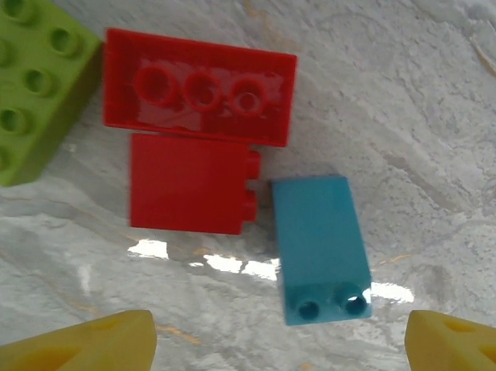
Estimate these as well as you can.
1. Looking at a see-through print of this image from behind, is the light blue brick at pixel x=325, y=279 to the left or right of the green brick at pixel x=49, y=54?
left
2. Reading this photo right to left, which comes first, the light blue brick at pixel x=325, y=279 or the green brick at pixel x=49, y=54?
the light blue brick
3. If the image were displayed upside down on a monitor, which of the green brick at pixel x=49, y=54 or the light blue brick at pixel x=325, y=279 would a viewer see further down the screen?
the green brick
